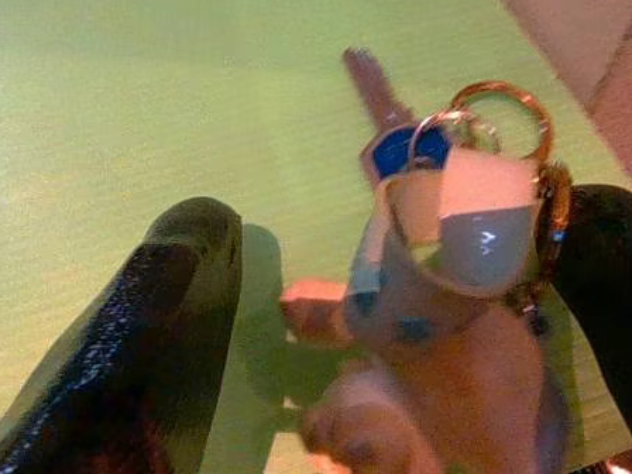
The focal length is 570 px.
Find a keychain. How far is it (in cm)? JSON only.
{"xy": [453, 388], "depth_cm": 8.6}
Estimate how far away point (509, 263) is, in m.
0.084
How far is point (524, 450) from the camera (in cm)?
8.4
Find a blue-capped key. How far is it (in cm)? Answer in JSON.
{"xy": [384, 155], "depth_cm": 12.2}
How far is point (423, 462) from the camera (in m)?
0.087
